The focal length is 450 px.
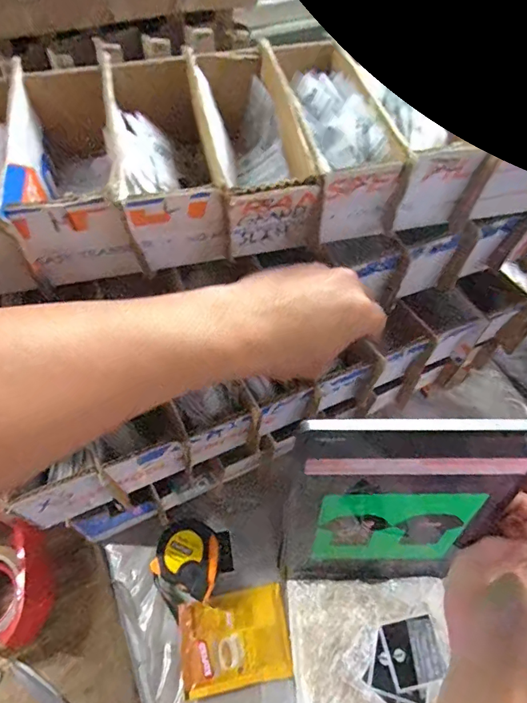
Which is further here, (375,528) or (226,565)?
(226,565)

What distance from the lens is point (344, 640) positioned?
39.5 cm

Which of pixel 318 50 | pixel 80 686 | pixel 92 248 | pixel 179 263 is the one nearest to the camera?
pixel 92 248

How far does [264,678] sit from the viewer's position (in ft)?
1.528

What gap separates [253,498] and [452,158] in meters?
0.429

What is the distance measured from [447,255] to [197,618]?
0.450 m

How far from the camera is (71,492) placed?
359mm

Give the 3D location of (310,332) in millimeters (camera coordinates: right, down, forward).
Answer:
(28, -11, 272)

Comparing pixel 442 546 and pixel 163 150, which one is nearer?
pixel 163 150

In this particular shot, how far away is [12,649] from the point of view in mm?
499

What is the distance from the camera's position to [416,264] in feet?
1.282

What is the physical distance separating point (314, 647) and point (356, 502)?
0.158m

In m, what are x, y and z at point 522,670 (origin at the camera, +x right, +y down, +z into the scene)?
(0.166, 0.204, 0.289)

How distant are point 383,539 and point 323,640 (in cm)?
10.6

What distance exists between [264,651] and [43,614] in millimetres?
256

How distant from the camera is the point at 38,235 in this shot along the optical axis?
0.288 meters

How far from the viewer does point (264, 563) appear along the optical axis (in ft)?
1.745

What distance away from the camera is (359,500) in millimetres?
334

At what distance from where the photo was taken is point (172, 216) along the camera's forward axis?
0.297 m

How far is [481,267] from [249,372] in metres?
0.311

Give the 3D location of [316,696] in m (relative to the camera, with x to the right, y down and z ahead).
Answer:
(0.044, 0.287, 0.376)

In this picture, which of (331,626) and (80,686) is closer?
(331,626)

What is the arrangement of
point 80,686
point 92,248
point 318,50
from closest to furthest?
point 92,248
point 318,50
point 80,686
